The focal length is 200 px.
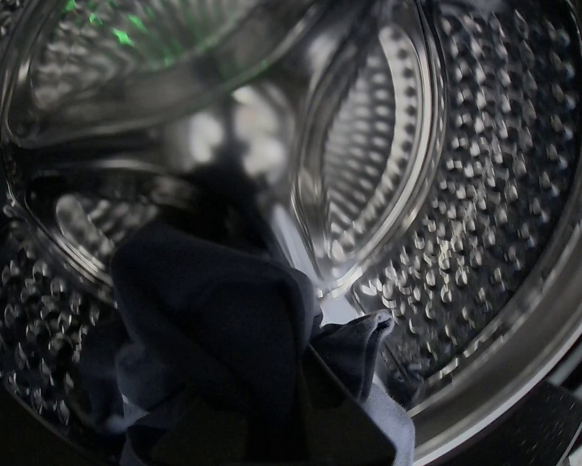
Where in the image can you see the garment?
(209, 297)

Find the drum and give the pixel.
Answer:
[483,138]

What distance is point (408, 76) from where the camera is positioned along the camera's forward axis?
0.200 meters

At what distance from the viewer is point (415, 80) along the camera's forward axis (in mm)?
201

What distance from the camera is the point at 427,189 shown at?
249 mm

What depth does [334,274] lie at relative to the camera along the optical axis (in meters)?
0.297

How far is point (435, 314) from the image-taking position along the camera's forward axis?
20.8 cm

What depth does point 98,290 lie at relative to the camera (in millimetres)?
166

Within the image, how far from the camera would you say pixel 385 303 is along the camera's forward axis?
26.8 centimetres

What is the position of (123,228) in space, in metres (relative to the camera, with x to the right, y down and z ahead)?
(-0.178, -0.005, 0.166)

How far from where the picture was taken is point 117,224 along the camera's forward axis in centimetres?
16.2
